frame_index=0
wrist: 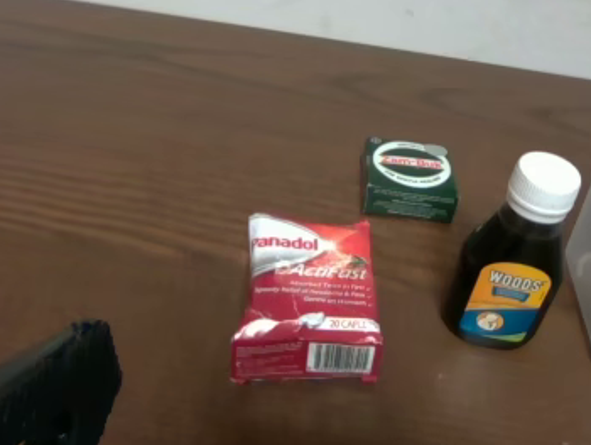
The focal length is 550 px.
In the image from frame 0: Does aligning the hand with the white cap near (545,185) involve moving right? Yes
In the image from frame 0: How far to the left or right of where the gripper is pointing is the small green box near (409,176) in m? Right 0.031 m
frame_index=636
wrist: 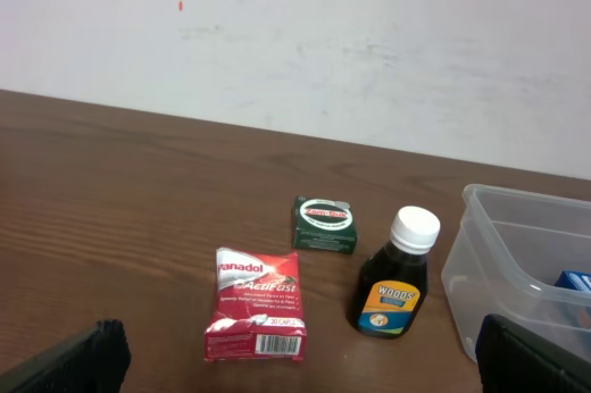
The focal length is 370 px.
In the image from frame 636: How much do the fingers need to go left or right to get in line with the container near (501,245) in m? Right 0.146 m
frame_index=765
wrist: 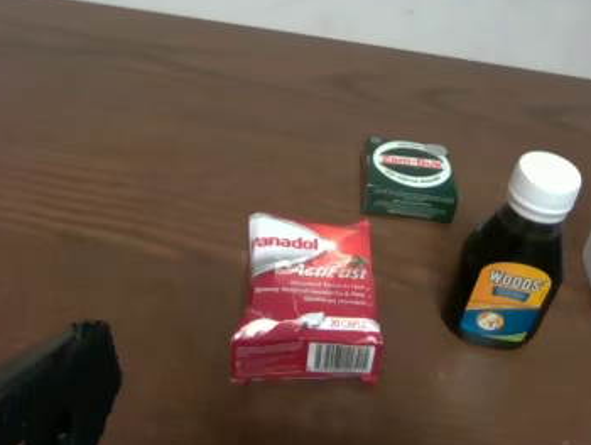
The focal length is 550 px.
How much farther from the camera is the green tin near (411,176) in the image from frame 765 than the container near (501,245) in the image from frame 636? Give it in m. 0.115 m
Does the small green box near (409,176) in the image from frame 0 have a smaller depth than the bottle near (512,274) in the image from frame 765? No
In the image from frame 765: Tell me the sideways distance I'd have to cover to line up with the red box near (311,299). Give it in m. Left 0.025 m
